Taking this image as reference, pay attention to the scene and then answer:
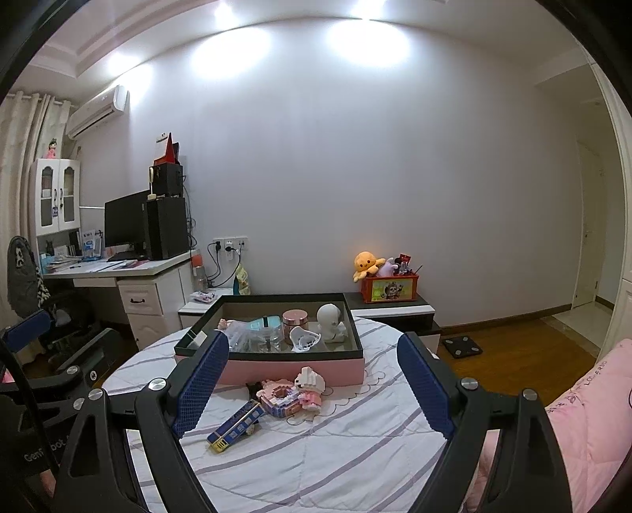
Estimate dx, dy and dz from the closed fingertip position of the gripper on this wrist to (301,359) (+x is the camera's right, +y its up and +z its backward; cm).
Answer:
(-1.4, -7.9, -17.1)

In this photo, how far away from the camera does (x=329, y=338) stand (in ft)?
1.35

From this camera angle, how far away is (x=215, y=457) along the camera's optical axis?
0.18 metres

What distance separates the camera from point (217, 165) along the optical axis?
4.539 feet

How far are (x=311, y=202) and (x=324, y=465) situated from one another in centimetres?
139.4

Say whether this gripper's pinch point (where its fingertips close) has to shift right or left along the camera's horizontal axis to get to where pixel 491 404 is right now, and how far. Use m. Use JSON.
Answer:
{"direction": "right", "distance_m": 0.060}

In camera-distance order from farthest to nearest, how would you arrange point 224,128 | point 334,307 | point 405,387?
point 224,128 > point 334,307 > point 405,387

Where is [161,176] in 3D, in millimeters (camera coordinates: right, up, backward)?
(-881, 551, -1147)

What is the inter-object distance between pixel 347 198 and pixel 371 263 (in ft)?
1.38

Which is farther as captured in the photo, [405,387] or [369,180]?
[369,180]

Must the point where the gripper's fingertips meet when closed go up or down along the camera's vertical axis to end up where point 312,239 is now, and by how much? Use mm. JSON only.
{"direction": "up", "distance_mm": 227}

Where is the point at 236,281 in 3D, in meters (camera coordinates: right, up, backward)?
(-0.438, -0.061, -1.363)

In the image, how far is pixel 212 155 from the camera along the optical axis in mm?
1367

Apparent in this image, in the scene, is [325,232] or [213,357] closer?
[213,357]

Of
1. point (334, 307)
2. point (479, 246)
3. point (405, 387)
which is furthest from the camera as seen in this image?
point (479, 246)

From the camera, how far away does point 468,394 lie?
0.06 meters

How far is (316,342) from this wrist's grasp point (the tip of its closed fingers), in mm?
214

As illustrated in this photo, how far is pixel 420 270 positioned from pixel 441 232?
0.989 feet

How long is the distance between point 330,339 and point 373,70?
172.6 cm

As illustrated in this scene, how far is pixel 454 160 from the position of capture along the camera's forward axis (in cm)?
133.9

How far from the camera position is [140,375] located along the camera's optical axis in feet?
0.97

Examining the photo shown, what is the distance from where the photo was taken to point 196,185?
1.41 meters

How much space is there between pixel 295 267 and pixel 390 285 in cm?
59.8

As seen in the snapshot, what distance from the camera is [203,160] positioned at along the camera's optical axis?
54.05 inches

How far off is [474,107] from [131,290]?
2577mm

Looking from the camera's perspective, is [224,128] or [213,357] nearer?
[213,357]

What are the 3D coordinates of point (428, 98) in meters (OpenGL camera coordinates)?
(0.810, 1.202, -1.235)
